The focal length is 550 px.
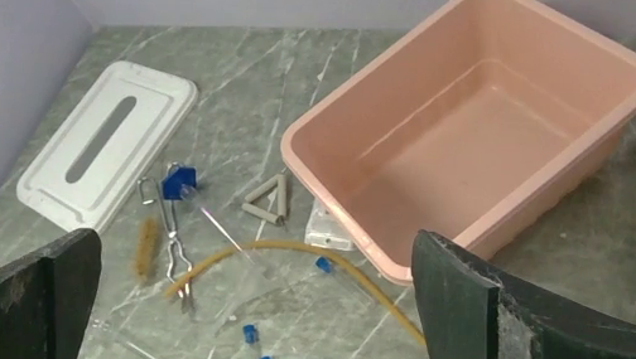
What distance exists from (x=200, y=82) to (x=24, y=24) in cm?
35.0

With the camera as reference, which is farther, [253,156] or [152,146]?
[152,146]

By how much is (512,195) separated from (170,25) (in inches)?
27.94

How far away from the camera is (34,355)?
109mm

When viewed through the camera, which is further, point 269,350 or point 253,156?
point 253,156

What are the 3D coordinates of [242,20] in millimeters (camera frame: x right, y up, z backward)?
(-124, 259, -883)

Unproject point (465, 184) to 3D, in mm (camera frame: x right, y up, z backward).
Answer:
(164, -5, -632)

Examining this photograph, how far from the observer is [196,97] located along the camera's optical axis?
84.1 cm

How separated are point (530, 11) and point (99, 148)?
63.1 centimetres

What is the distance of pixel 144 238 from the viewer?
0.716 meters

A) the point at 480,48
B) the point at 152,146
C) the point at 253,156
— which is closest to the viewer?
the point at 480,48

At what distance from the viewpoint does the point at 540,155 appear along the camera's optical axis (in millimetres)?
622

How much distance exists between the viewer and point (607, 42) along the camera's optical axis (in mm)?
505

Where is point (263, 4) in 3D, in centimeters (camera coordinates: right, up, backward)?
(-8.5, 26.9, -83.0)

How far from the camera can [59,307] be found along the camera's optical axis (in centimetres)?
12.2

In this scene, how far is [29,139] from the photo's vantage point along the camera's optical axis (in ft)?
3.051

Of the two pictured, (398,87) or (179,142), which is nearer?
(398,87)

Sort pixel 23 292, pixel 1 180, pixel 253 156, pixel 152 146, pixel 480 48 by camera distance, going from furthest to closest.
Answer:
1. pixel 1 180
2. pixel 152 146
3. pixel 253 156
4. pixel 480 48
5. pixel 23 292

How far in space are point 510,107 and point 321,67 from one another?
0.269m

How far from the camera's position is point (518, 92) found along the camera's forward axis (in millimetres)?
654

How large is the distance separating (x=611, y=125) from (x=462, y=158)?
0.198 meters

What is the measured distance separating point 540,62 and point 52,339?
577 mm

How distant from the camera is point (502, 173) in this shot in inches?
24.64
